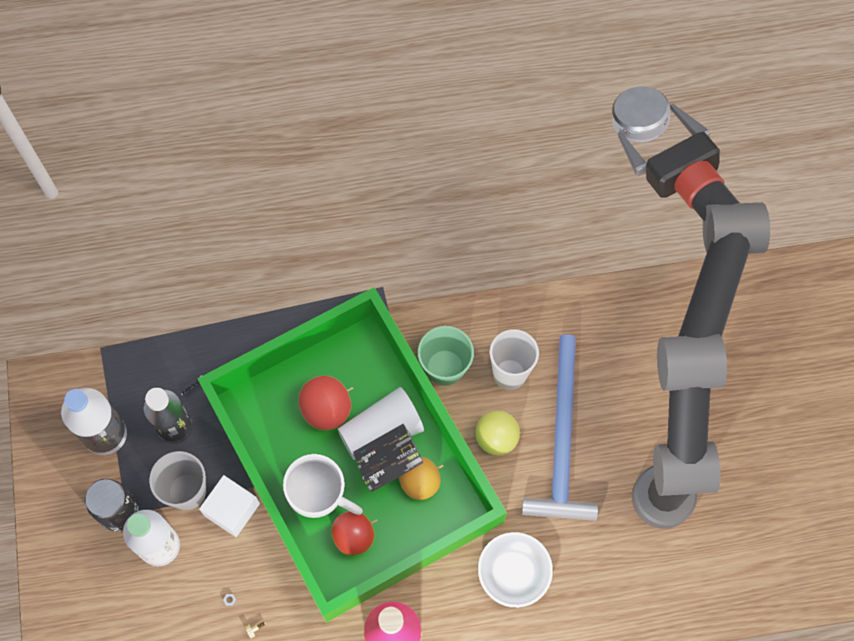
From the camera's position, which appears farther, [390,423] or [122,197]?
[122,197]

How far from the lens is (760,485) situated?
2014mm

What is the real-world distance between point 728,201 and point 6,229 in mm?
1710

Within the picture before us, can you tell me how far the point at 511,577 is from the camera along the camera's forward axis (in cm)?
196.1

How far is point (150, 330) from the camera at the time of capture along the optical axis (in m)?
2.838

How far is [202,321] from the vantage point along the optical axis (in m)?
2.845

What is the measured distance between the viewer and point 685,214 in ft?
9.630

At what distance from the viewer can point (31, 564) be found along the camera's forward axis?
1.968 meters

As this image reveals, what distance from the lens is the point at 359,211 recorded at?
9.627 feet

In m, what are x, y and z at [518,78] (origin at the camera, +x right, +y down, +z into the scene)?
(0.209, -0.554, 3.050)

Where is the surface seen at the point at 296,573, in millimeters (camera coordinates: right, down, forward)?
(-193, 373, 1966)

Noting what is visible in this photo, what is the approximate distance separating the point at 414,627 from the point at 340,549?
235 millimetres

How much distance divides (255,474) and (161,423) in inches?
6.09

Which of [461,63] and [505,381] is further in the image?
[461,63]

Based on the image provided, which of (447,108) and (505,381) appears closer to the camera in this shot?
(505,381)

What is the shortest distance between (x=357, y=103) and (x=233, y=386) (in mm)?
1146

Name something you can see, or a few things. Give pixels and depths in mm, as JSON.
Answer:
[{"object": "hammer", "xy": [562, 448], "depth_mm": 2006}, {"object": "jar", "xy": [110, 503], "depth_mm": 1904}]

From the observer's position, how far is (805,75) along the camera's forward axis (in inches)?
120.31
